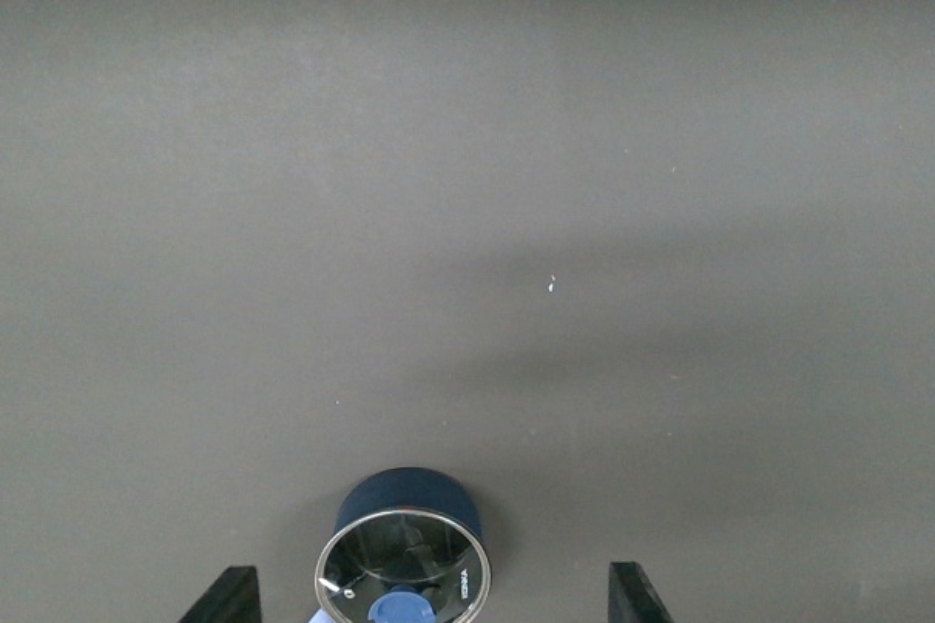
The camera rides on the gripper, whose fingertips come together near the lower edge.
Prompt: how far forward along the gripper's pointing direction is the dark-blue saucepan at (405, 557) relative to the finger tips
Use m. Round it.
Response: Roughly 0.42 metres.

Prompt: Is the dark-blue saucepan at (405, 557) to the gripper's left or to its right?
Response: Left.

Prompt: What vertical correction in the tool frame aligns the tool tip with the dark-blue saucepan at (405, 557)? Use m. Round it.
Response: Down by 0.15 metres.

